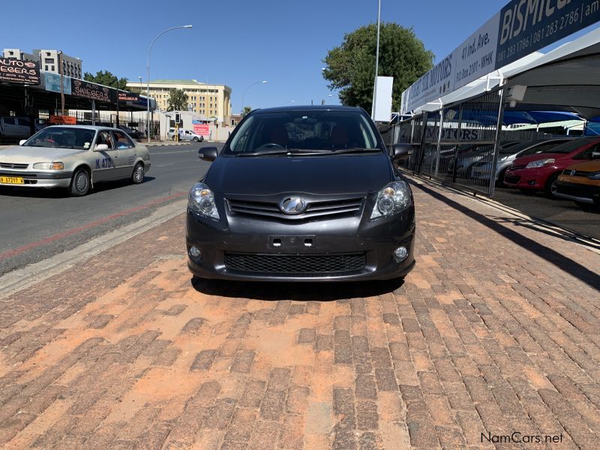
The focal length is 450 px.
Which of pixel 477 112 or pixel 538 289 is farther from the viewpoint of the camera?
pixel 477 112

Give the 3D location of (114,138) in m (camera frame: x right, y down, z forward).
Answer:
(-4.51, -2.10, 11.00)

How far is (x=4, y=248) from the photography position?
211 inches

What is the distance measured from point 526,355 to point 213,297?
2.38m

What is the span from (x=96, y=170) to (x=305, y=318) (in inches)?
324

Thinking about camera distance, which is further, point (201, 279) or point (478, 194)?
point (478, 194)

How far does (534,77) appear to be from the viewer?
42.7 feet

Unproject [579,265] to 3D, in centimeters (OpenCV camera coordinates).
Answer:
(303, 44, 491)

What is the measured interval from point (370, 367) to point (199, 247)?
161 centimetres

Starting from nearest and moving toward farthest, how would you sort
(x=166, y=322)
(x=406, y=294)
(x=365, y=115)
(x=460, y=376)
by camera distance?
(x=460, y=376) → (x=166, y=322) → (x=406, y=294) → (x=365, y=115)

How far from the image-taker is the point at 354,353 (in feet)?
9.43

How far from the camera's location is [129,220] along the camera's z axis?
23.8ft

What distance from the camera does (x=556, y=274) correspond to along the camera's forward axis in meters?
4.57

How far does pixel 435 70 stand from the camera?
58.6ft

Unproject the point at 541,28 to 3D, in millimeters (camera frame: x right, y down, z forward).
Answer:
(4503, -3662, 8461)

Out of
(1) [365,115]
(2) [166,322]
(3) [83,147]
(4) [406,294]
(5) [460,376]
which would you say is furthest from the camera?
(3) [83,147]

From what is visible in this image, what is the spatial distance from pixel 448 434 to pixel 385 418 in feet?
0.98

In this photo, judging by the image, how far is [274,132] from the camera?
4812 millimetres

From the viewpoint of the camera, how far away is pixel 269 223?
3.33 meters

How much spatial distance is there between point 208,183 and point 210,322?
1.15 meters

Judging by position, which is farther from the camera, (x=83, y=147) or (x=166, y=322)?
(x=83, y=147)

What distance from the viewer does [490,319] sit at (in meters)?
3.41

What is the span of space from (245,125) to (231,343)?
2.73 m
